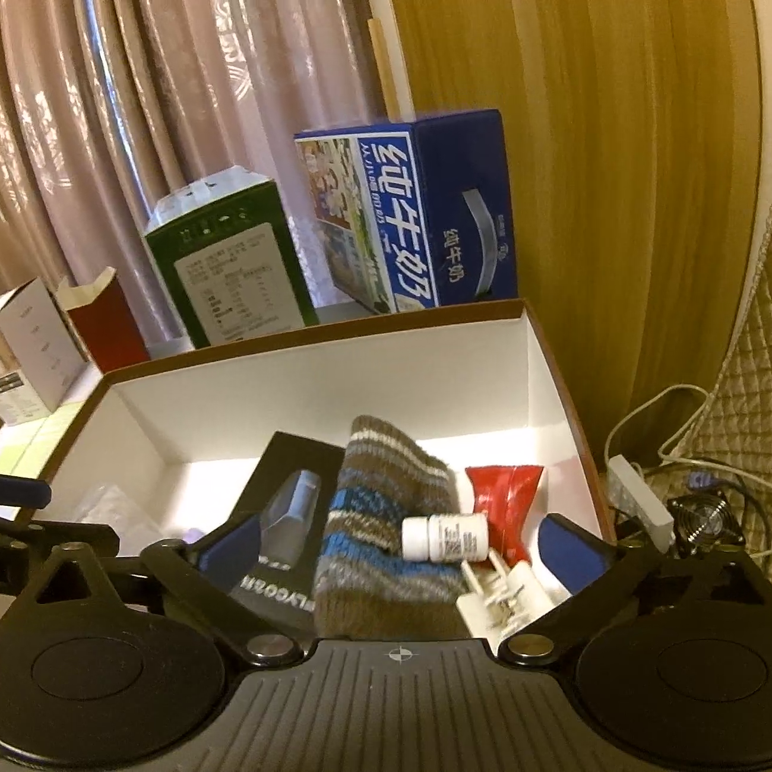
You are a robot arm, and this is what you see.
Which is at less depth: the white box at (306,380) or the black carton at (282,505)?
black carton

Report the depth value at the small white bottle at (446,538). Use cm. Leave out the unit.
23.5

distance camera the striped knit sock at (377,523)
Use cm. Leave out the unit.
23.9

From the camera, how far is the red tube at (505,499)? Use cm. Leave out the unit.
26.2

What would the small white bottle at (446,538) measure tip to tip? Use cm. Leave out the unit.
4.8

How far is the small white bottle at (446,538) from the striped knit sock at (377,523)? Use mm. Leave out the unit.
38

